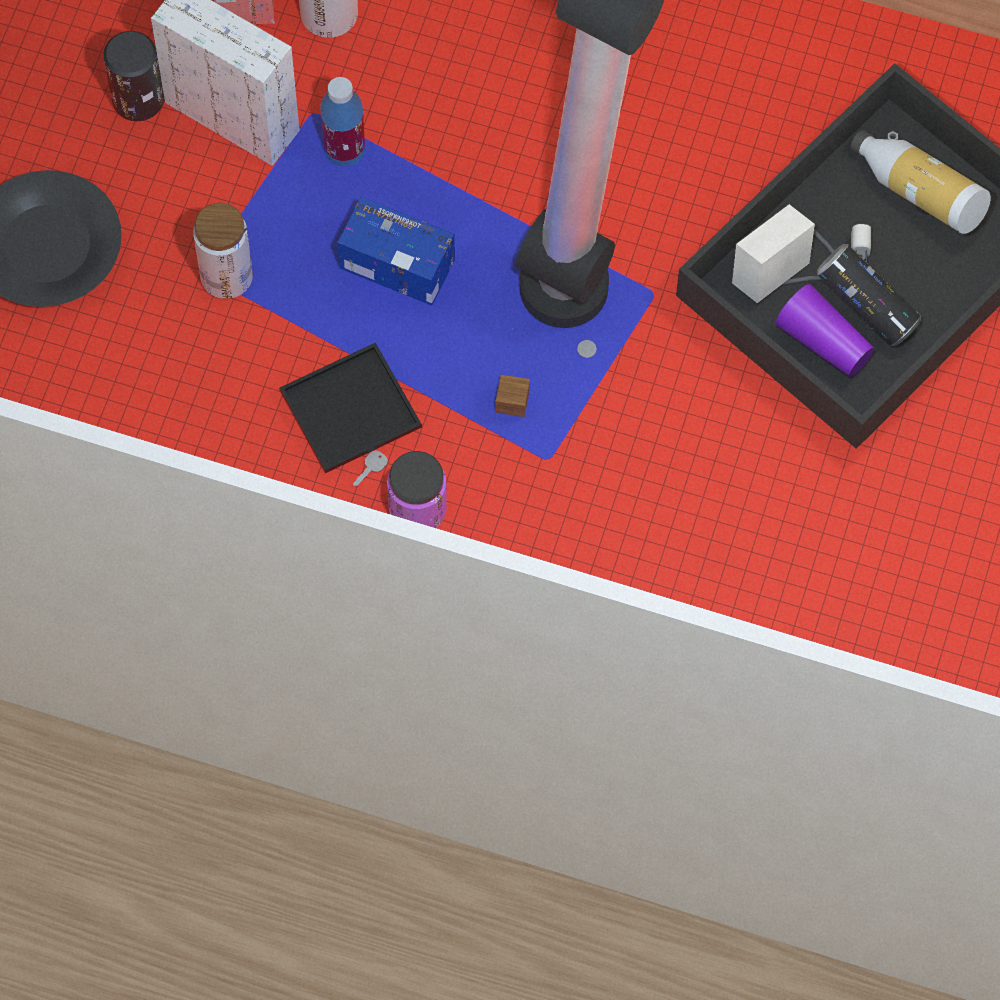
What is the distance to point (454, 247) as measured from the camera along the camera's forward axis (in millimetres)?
4431

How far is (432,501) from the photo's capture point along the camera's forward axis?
13.933 feet

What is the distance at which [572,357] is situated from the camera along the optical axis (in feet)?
14.482

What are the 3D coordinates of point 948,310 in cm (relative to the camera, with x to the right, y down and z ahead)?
(55.7, -23.5, 444.0)

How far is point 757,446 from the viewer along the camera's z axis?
4.371 metres

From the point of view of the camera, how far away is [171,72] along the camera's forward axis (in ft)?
14.614

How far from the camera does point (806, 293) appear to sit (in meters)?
4.377

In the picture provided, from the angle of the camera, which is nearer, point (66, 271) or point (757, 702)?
point (757, 702)

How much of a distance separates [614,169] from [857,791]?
0.874 metres

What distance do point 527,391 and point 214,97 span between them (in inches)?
21.30

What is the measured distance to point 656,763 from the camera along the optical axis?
4.313 meters

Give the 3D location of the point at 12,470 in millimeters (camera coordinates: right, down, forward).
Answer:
(-558, -34, 4096)

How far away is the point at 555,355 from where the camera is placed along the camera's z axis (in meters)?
4.415

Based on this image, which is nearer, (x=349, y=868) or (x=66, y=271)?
(x=66, y=271)

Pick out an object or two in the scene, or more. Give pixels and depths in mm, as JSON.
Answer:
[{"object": "box", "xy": [773, 253], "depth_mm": 4365}, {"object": "coin", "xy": [586, 348], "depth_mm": 4417}]

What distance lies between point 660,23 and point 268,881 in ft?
4.162

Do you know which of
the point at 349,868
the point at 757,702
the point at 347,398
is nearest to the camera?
the point at 757,702

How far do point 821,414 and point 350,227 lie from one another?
62.2cm
